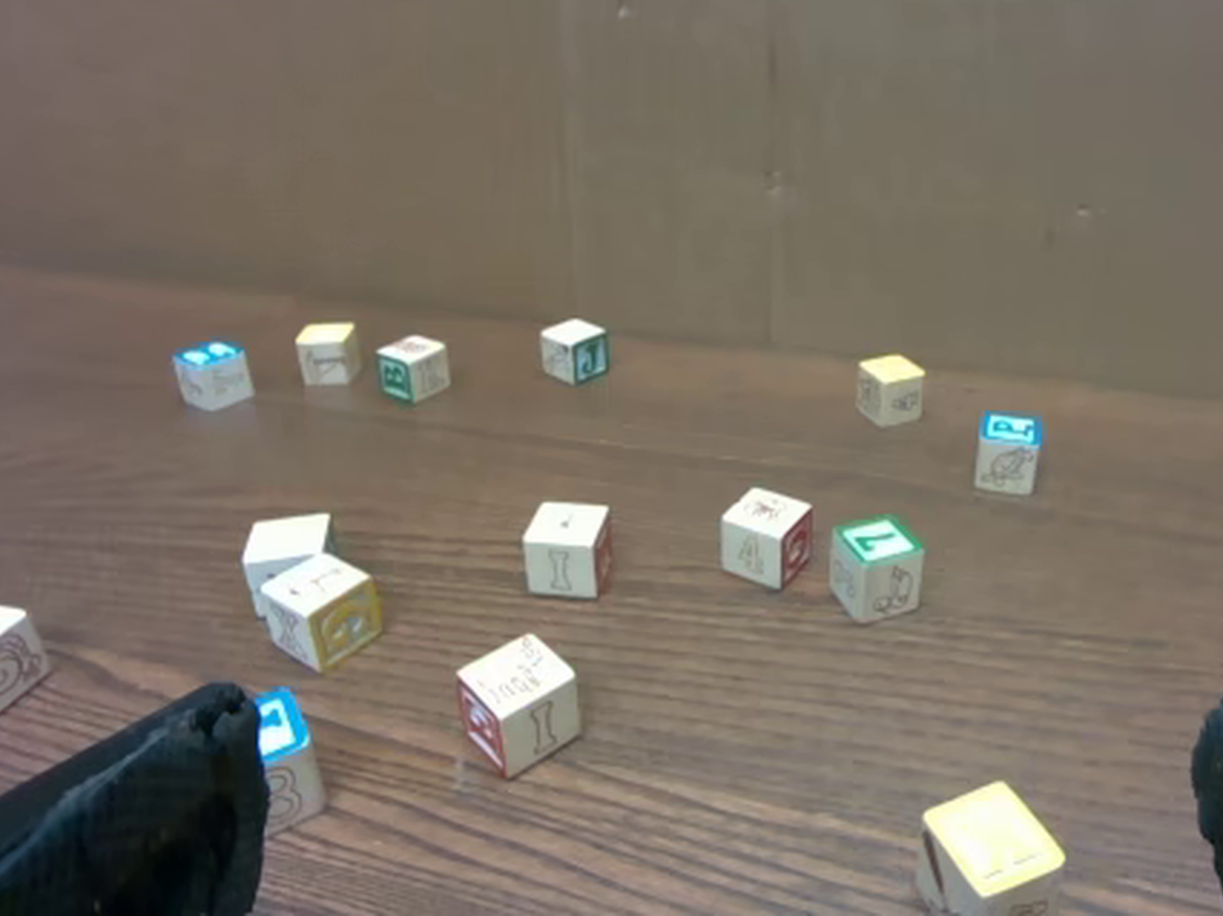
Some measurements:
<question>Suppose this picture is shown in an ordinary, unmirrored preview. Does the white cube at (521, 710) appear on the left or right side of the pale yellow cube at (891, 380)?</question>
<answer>left</answer>
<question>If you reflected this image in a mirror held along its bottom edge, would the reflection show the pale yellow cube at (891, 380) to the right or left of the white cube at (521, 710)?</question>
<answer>right</answer>
